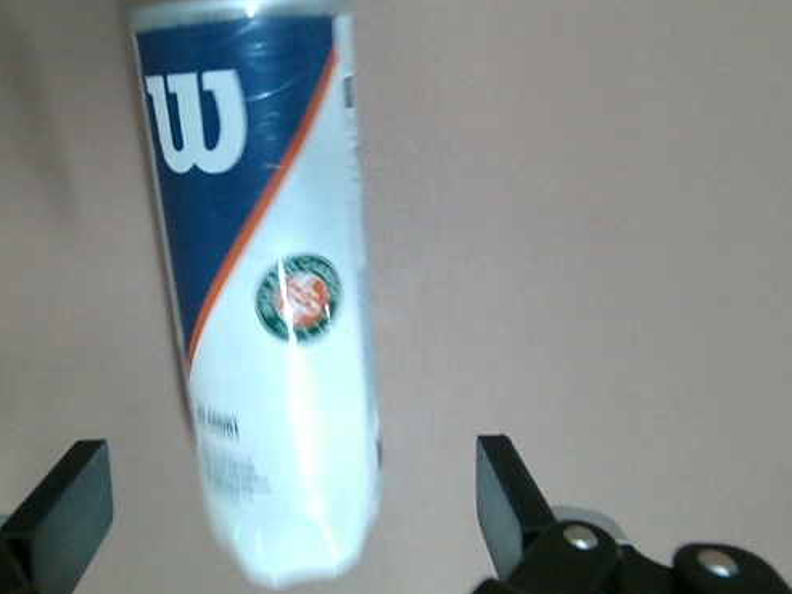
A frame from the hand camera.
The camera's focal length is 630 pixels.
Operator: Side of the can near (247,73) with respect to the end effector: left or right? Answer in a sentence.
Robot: The side of the gripper that the can near (247,73) is on is the left.
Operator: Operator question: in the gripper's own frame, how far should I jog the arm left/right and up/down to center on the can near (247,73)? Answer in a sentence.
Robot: The alignment correction needed for the can near (247,73) in the gripper's own frame is 0.5 in to the left and 3.9 in up.
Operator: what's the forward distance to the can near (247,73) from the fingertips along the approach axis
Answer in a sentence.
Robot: In the gripper's forward direction, the gap from the tips to the can near (247,73) measures 0.6 in.
